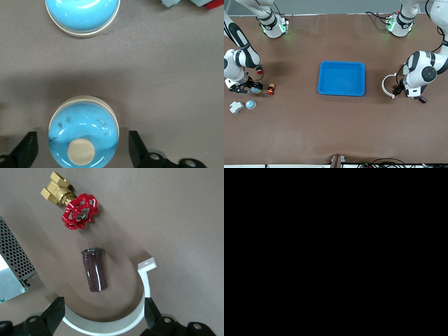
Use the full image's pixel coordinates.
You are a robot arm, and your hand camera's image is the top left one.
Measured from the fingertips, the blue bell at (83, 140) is 0.048 metres away.
